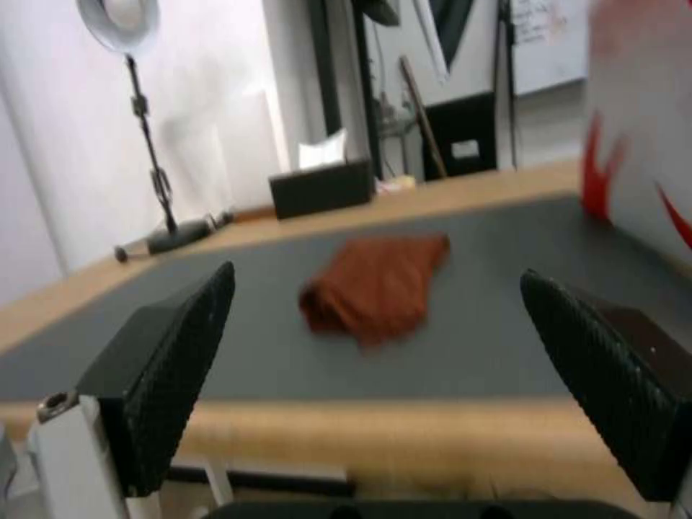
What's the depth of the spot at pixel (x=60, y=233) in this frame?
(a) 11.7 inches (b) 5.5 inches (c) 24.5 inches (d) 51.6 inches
(d) 51.6 inches
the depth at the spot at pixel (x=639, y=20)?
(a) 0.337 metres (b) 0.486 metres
(a) 0.337 metres
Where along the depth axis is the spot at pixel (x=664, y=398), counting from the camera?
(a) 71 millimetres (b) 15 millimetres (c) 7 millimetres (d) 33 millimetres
(a) 71 millimetres
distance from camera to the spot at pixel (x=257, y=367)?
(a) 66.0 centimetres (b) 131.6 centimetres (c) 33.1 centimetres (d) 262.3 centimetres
(c) 33.1 centimetres
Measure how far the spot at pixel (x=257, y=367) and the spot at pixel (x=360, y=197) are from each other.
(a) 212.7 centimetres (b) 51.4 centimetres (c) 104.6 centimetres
(b) 51.4 centimetres
